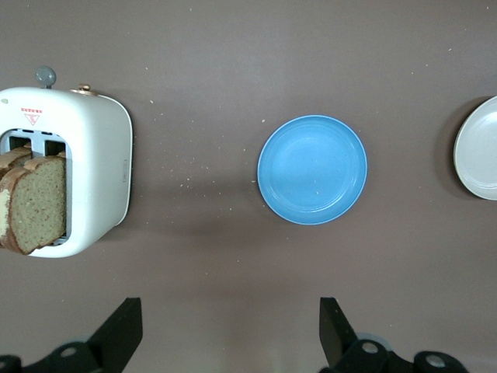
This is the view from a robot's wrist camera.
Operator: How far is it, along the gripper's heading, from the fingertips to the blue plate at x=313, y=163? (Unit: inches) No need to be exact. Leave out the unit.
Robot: 16
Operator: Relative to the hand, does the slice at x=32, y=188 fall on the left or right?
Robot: left
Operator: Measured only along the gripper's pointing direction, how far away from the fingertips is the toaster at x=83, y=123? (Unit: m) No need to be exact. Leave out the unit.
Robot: 0.22
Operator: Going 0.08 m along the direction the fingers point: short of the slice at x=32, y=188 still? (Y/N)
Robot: Y.
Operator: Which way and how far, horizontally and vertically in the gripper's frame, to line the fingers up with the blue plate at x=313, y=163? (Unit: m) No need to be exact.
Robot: right by 0.12 and up by 0.08
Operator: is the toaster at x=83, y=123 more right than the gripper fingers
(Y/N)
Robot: N.
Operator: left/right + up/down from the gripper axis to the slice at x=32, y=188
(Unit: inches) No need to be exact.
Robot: left by 9 and up by 2
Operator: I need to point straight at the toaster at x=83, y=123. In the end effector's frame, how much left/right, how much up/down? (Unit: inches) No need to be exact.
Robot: left by 8 and up by 5
